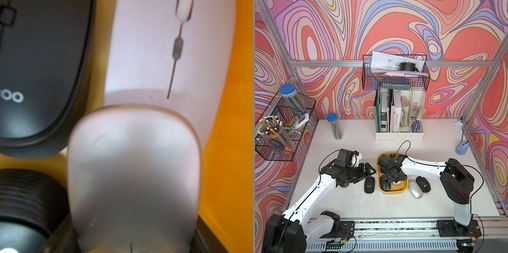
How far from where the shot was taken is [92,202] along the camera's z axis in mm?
74

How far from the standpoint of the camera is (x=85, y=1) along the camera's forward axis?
7.2cm

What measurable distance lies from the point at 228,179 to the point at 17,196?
11.1 centimetres

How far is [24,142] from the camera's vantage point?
76 mm

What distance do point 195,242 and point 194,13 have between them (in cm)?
9.3

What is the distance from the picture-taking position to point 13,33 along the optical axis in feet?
0.222

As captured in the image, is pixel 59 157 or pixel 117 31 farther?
pixel 59 157

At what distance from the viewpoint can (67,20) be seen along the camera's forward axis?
0.236 feet

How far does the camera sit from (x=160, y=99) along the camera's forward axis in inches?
2.99

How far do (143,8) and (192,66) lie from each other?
0.102ft

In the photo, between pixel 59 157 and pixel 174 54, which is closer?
pixel 174 54

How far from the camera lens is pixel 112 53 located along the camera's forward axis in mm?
73

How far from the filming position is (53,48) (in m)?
0.072

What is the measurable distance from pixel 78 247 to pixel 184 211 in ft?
0.173

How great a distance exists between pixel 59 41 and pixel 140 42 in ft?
0.112

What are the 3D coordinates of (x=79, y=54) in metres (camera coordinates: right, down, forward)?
(-0.020, -0.029, 0.074)

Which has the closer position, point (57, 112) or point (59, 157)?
point (57, 112)

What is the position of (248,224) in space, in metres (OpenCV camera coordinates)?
(0.059, 0.044, 0.075)

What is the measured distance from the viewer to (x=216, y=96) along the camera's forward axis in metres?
0.077

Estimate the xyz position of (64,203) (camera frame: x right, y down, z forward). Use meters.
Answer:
(-0.035, 0.041, 0.097)

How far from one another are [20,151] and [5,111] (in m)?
0.019
